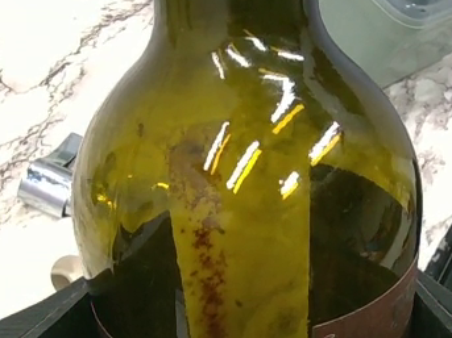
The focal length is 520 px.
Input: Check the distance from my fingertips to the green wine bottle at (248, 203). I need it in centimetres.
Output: 7.0 centimetres, roughly.
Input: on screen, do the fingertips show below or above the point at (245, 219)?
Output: The fingertips appear below the point at (245, 219) in the picture.
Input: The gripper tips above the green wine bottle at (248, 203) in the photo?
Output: No.
